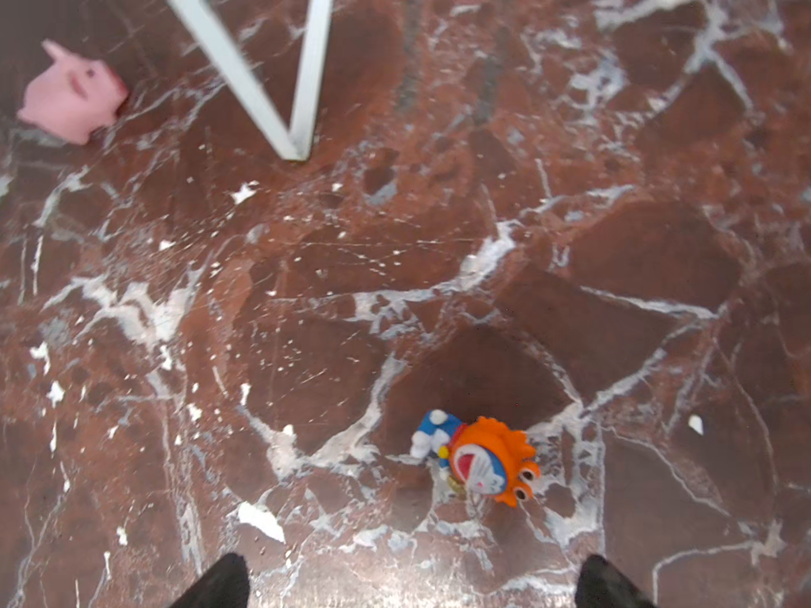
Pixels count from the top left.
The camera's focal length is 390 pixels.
Lining up the fingers on the pink pig means moving them 170 mm left and 106 mm up.
Relative to the jaws, the side-to-side position of the orange crab-hooded figurine is 32 mm right.
Depth-wise, along the approach, the orange crab-hooded figurine lies in front of the fingers by 57 mm.
The approach depth from the fingertips to the pink pig is about 179 mm.
